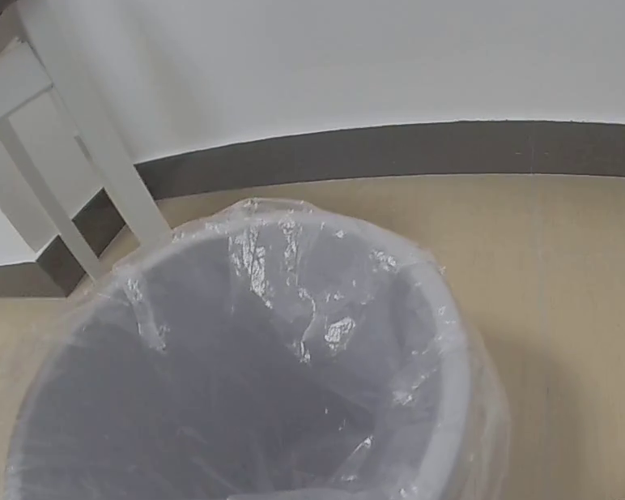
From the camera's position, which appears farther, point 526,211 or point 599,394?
point 526,211

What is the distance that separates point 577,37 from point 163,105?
69.1cm

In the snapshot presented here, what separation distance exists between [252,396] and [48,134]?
72.2cm

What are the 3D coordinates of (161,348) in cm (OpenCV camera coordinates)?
(-9.6, 5.7, 25.6)

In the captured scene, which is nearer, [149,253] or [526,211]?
[149,253]

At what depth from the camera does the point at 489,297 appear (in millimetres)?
464

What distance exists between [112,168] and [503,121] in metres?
0.532

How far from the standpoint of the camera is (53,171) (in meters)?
0.757

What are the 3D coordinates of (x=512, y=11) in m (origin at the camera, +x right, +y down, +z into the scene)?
(0.248, -0.335, 0.505)

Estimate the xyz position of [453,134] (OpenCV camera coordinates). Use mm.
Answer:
(216, -189, 647)

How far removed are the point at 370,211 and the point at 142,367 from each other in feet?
1.578

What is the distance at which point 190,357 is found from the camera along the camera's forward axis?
265mm

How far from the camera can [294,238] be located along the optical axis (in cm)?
25.7

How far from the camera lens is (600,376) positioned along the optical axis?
340 mm

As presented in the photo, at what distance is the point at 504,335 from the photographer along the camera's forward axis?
1.368 ft

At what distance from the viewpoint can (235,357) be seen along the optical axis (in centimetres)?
27.9

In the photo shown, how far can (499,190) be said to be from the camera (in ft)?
2.050

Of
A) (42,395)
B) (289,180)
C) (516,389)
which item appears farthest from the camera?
(289,180)

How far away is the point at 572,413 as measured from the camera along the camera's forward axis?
0.322 meters

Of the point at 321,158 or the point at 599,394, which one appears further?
the point at 321,158

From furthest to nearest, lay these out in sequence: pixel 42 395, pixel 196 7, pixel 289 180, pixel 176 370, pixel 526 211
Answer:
1. pixel 289 180
2. pixel 196 7
3. pixel 526 211
4. pixel 176 370
5. pixel 42 395

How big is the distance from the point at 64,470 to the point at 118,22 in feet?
2.443

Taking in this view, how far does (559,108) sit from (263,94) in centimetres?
47.0
